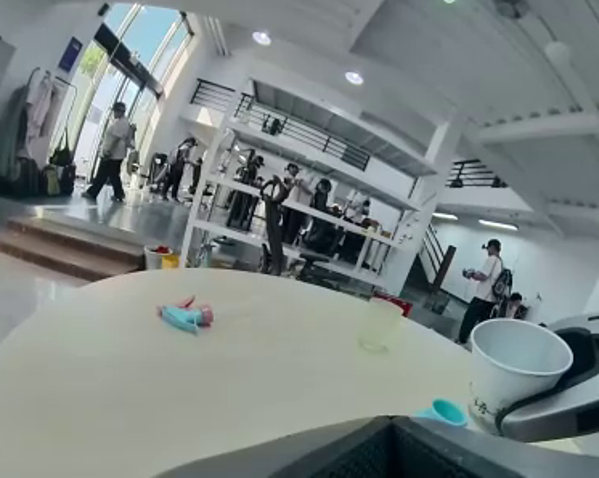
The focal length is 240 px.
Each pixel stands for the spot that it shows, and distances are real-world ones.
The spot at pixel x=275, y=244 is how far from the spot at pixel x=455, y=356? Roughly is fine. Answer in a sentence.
The 3D distance between the spot at pixel x=455, y=356 and the spot at pixel x=275, y=244 comes to 124 cm.

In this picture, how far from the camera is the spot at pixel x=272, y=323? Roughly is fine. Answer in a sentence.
Measured from the camera, the spot at pixel x=272, y=323 is 47 cm away.

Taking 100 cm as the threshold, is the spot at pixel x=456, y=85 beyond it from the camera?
yep

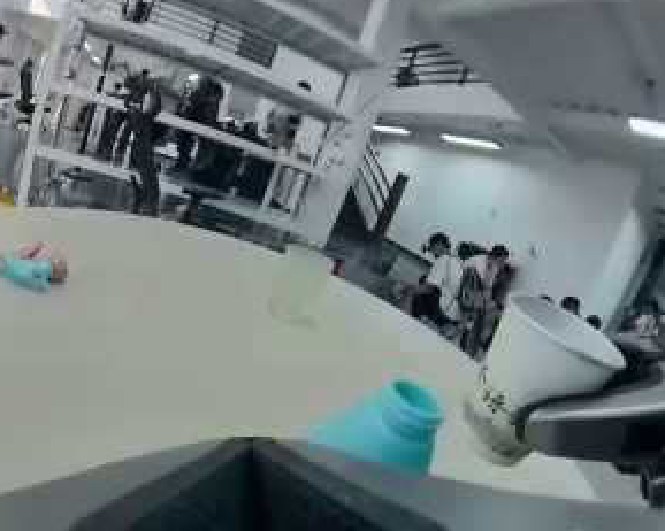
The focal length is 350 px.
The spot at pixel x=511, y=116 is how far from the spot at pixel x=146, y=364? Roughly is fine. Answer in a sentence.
The 3D distance between the spot at pixel x=146, y=364 and the spot at pixel x=511, y=116 comes to 518 cm.

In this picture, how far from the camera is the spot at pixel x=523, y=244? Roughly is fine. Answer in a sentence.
Measured from the camera, the spot at pixel x=523, y=244 is 492 cm away.

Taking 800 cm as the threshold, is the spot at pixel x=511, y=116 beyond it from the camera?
nope

